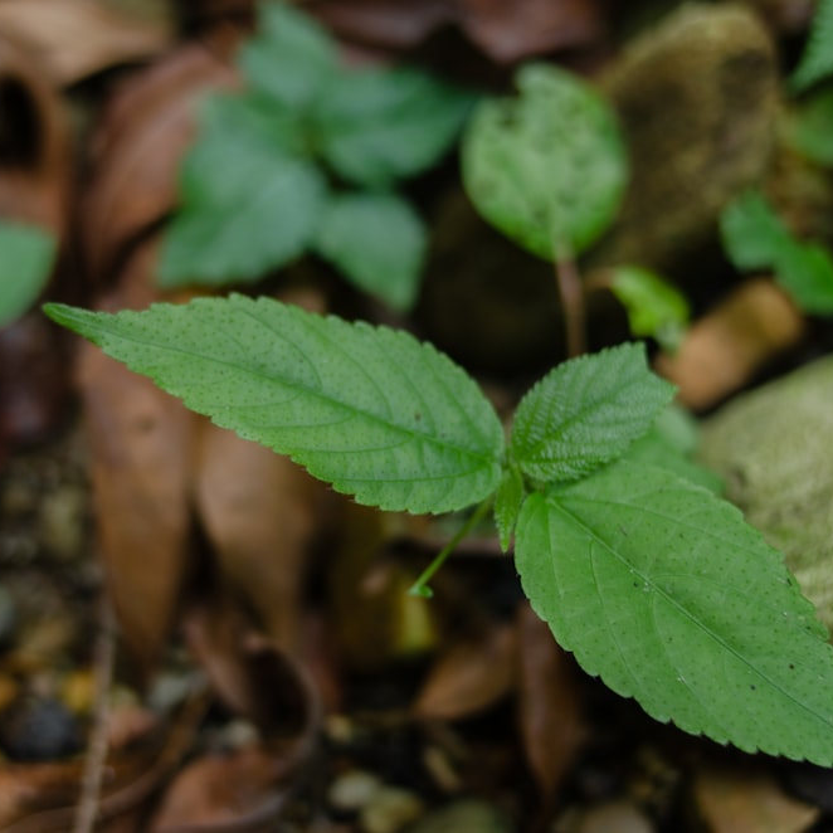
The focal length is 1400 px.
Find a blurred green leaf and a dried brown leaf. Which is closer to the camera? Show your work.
Blurred green leaf: pixel (546, 162), depth: about 23.3 cm
Dried brown leaf: pixel (546, 706), depth: about 20.9 cm
Compare the depths: 20.9 < 23.3
Answer: dried brown leaf
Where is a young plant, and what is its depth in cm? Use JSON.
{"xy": [542, 490], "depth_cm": 18.2}
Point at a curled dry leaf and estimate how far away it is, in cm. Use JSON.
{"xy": [136, 480], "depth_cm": 22.7}
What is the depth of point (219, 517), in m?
0.22
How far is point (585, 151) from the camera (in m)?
0.23
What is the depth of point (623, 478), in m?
0.18
